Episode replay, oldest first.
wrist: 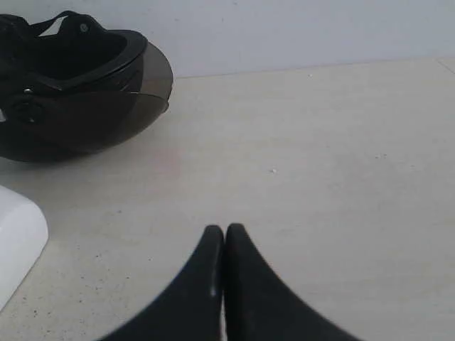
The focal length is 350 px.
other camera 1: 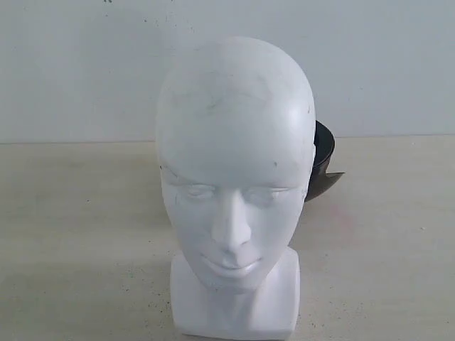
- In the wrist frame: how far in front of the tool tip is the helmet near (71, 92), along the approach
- 9.8 in.
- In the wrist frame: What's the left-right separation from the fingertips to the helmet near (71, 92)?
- Left 5.9 in.
